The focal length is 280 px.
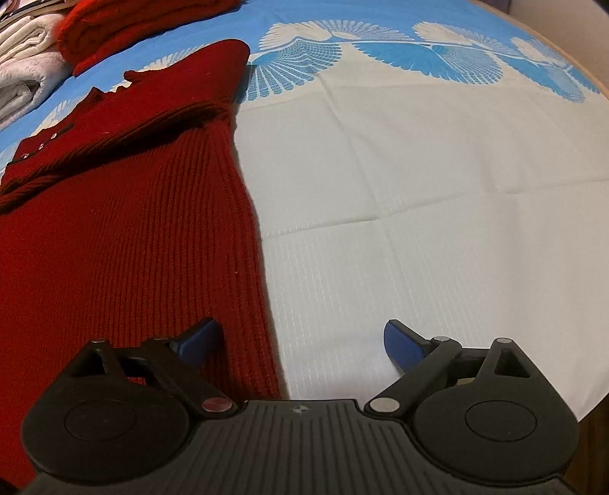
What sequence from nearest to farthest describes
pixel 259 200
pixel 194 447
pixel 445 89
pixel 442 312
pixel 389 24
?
pixel 194 447
pixel 442 312
pixel 259 200
pixel 445 89
pixel 389 24

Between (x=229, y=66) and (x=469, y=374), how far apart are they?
1.168 feet

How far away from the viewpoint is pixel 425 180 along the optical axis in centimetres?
20.4

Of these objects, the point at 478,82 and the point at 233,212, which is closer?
the point at 233,212

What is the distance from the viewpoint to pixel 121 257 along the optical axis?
0.184 metres

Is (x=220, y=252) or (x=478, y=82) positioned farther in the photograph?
(x=478, y=82)

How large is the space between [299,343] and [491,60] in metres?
0.558

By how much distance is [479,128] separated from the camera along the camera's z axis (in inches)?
9.24

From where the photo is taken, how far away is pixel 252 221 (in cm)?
19.1

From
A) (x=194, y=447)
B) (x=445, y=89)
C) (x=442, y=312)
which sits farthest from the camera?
(x=445, y=89)

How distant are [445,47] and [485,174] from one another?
0.338 m

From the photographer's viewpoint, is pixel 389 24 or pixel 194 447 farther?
pixel 389 24

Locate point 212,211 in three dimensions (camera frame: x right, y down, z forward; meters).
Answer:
(-0.064, -0.032, 0.197)

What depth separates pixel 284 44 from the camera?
1.196ft

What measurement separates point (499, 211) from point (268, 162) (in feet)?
0.634

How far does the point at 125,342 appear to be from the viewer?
5.90 inches

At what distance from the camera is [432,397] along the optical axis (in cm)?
5.7

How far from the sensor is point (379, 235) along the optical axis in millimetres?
185

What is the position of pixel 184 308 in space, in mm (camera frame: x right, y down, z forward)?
(-71, 32, 162)

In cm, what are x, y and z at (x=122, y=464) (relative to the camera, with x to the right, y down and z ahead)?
(-3.3, 3.8, 3.4)

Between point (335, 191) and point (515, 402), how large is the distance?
0.180 m

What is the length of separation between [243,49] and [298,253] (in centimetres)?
30.6

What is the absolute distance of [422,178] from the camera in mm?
206
